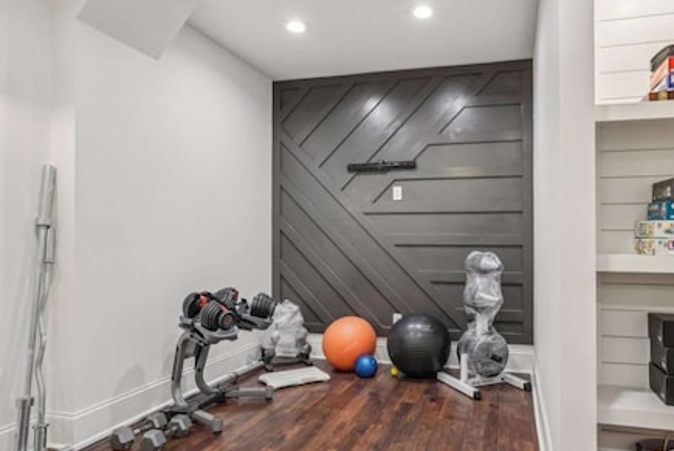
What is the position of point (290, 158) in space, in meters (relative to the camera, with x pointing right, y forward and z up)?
(-0.44, 4.77, 0.67)

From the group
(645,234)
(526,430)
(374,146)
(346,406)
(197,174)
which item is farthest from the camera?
(374,146)

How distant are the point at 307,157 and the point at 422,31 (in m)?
1.69

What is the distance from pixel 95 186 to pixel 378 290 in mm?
2508

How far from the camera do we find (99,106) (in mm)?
2910

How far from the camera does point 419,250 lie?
14.1 feet

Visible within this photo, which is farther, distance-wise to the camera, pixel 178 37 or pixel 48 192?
pixel 178 37

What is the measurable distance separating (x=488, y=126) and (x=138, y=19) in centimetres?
283

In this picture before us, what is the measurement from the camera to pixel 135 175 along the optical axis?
3.16 meters

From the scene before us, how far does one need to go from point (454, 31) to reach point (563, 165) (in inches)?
91.5

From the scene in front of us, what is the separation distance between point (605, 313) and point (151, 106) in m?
3.04

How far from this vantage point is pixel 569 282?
5.22 ft

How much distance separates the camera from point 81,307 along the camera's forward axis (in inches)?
109

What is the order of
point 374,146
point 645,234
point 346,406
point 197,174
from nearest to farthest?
1. point 645,234
2. point 346,406
3. point 197,174
4. point 374,146

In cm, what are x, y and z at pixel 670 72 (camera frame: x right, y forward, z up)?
(128, 163, 59)

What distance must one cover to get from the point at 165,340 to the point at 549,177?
2.75m

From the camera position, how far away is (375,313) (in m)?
4.39

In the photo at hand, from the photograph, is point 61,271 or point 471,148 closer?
point 61,271

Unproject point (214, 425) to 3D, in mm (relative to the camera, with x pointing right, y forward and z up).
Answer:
(-712, 2803, -1197)

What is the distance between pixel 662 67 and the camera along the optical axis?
1.68 metres

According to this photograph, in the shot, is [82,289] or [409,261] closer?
[82,289]

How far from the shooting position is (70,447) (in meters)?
2.64

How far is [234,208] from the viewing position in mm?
4197
